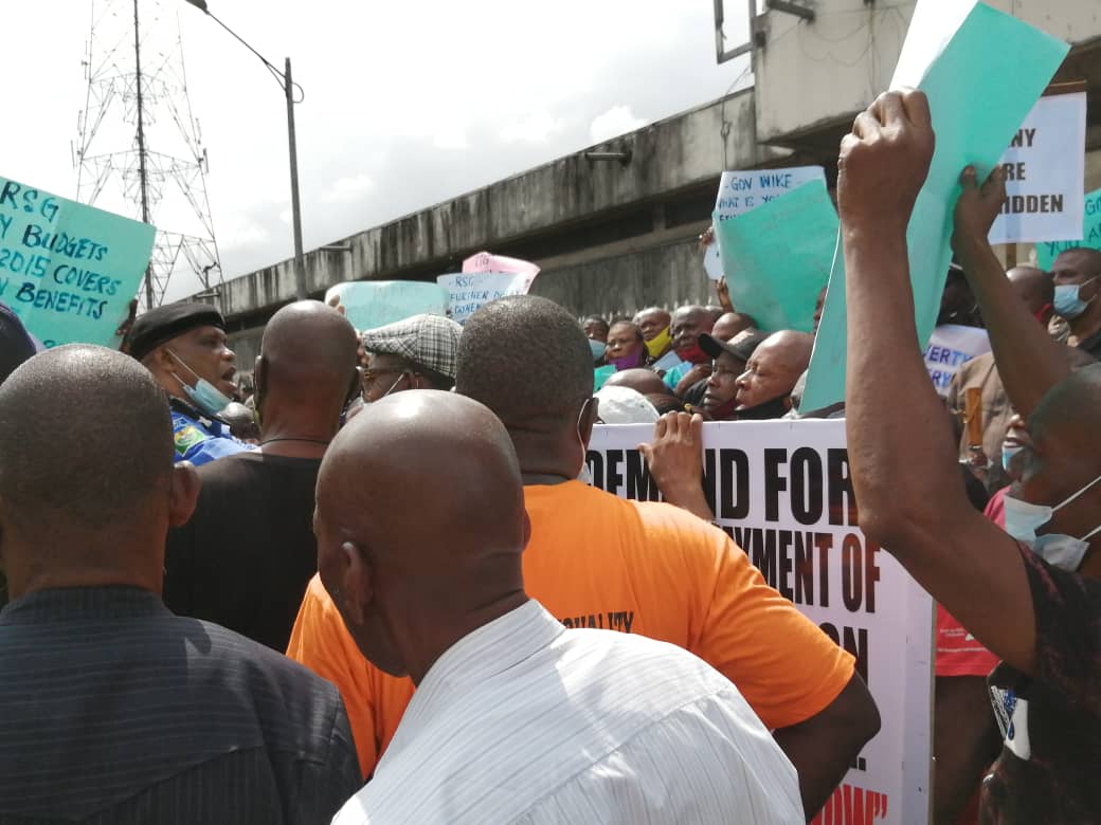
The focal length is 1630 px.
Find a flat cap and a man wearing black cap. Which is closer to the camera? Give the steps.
Flat cap: at (418, 341), depth ≈ 379.7 cm
Man wearing black cap: at (191, 376), depth ≈ 444.7 cm
Compare the depths: 379.7 < 444.7
Closer: flat cap
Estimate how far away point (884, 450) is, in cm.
256.6
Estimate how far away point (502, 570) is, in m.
2.363
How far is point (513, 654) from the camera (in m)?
2.298
